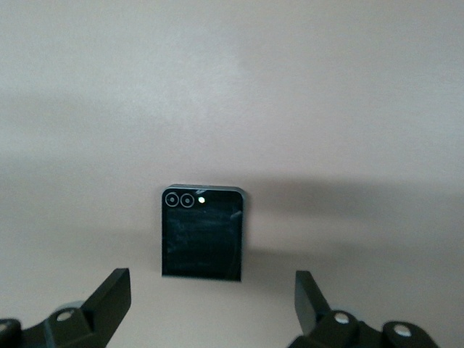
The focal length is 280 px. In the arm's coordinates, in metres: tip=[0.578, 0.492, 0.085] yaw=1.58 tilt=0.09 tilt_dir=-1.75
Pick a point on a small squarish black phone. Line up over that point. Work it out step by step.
Small squarish black phone: at (202, 233)
Spot straight below the gripper: (228, 236)
Error right in the image ~ -0.022 m
Error up in the image ~ 0.002 m
Image right, in the arm's axes = (cos(yaw), sin(yaw)) = (cos(1.58), sin(1.58)) = (-0.009, 1.000)
Image up, in the arm's axes = (-sin(yaw), cos(yaw)) = (-1.000, -0.009)
Move = error right * image right + error up * image up = -0.022 * (-0.009, 1.000) + 0.002 * (-1.000, -0.009) = (-0.002, -0.022) m
New position = tip + move = (0.578, 0.492) + (-0.002, -0.022) = (0.576, 0.470) m
Distance to move = sqrt((-0.002)**2 + (-0.022)**2) = 0.022 m
Lined up to begin with (within 0.02 m)? 0.022 >= 0.02, so no
